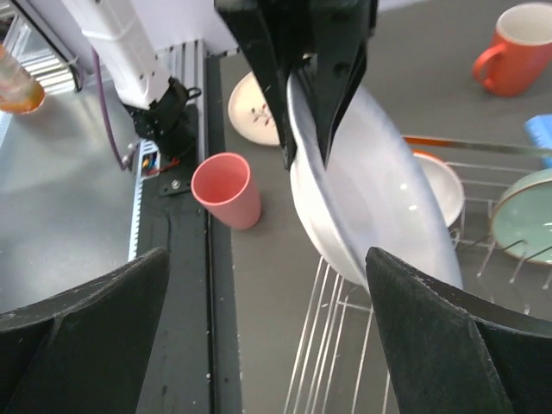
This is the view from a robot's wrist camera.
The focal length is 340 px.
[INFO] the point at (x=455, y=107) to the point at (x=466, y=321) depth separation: 0.449 metres
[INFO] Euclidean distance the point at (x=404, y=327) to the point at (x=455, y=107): 0.520 metres
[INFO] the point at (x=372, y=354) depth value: 0.393 metres
